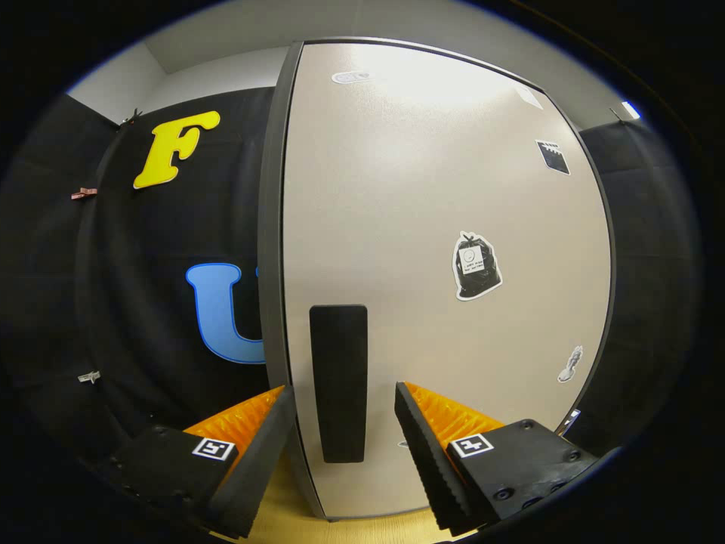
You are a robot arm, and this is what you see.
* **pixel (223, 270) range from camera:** 0.531 m
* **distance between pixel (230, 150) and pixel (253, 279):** 0.407 m
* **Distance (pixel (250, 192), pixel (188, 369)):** 0.560 m
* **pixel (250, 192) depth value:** 0.542 m
